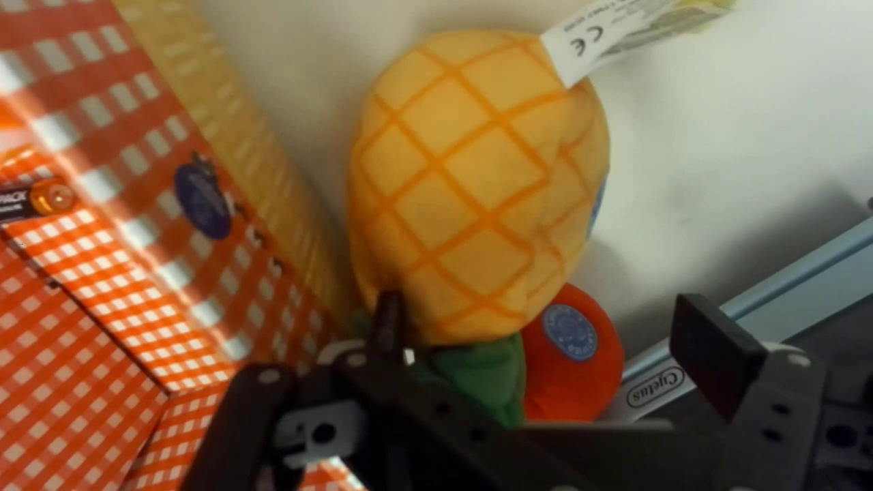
Q1. The plump orange plush stuffed pineapple at (480, 151): how wide? Answer in a sentence.
A1. I'd say 7.6 centimeters.

Q2. The plump orange plush stuffed pineapple at (480, 151) — depth? Tell me briefly.
A2. Looks like 13.6 centimeters.

